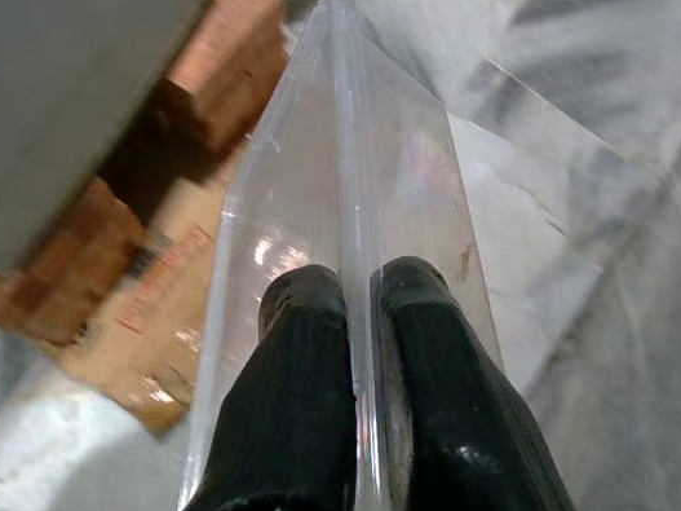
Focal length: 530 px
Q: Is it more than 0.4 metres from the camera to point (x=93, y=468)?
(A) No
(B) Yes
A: B
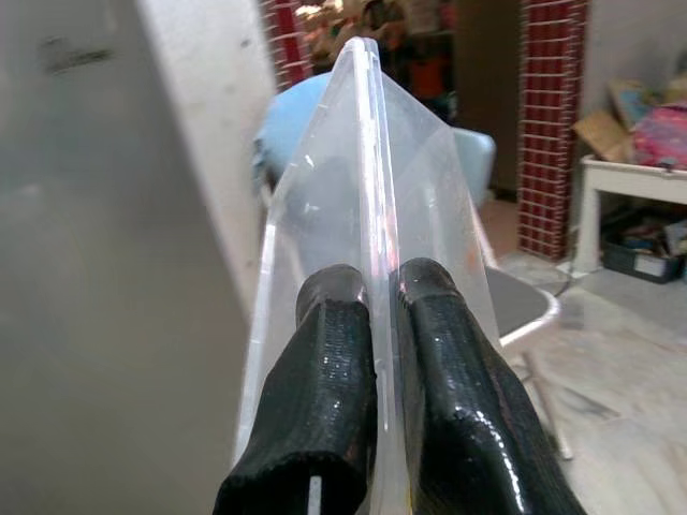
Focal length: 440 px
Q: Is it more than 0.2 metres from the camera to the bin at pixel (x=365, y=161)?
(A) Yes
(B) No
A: B
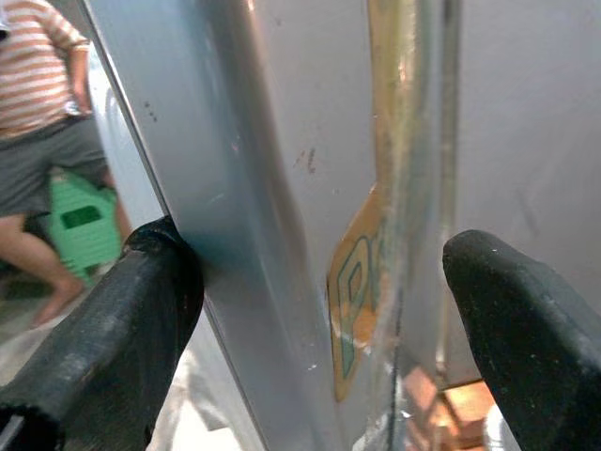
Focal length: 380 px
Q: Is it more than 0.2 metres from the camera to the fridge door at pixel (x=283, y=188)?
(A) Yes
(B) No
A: B
